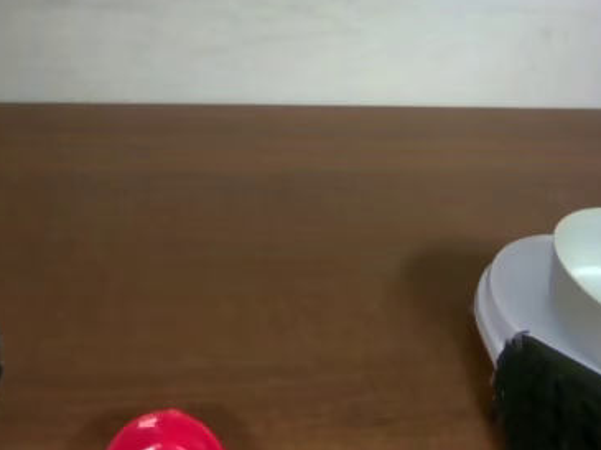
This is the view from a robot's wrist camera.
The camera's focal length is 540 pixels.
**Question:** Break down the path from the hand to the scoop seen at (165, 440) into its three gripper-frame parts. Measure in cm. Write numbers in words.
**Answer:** left by five centimetres, down by seventeen centimetres, forward by eleven centimetres

